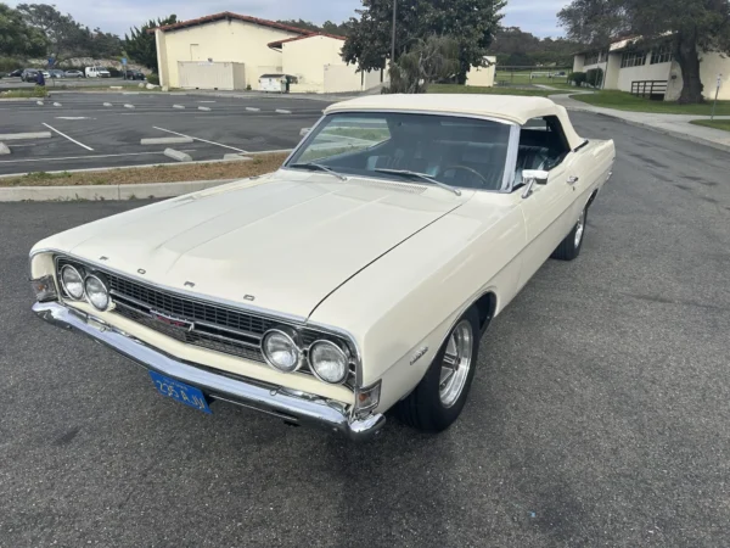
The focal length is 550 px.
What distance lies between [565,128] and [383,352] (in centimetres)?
371

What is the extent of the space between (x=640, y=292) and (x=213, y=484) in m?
3.84

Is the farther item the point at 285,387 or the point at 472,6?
the point at 472,6

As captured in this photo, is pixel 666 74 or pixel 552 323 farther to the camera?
pixel 666 74

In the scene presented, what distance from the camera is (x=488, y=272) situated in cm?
275

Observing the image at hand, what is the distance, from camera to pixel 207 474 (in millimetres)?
2520

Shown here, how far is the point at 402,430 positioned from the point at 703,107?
32580 millimetres

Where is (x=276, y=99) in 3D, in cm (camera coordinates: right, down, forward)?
(-534, -1056, 3319)

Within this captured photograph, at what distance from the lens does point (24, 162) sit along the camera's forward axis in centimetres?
1032

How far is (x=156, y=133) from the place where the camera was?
49.4ft

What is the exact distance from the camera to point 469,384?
2926mm

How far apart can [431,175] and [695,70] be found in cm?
3453

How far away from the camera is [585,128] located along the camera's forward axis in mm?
18016

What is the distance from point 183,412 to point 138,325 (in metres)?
0.65

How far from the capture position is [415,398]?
2.51m

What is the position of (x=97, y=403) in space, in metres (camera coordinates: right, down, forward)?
(-1.47, 0.71, 3.02)

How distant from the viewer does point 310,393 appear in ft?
7.00

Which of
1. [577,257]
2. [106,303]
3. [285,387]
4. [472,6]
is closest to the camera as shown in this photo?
[285,387]

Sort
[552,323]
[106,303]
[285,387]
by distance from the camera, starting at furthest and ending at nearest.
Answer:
[552,323]
[106,303]
[285,387]

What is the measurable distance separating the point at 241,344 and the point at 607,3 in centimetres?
3573

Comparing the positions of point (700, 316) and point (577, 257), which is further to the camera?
point (577, 257)

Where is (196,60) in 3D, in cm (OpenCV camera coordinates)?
(-1423, -1803, 4634)

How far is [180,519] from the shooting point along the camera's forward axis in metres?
2.26
